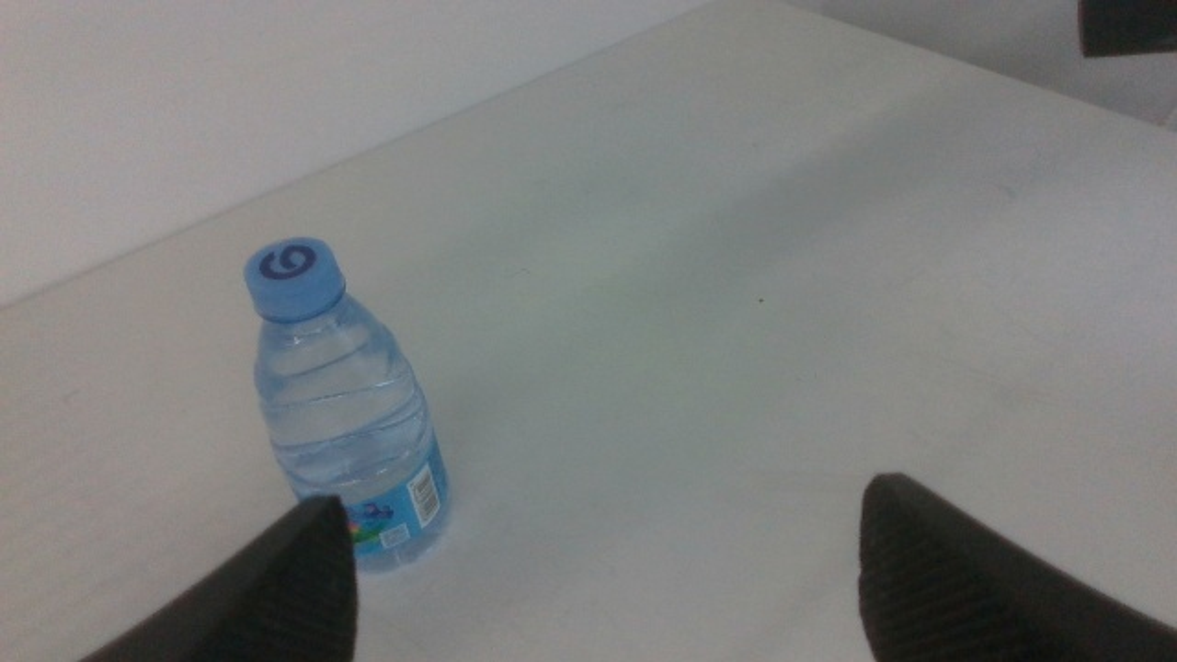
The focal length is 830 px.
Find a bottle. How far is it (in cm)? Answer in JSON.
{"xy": [344, 410], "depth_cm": 31.4}
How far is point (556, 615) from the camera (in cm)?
36.3
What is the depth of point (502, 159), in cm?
65.9
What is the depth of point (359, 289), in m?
0.547
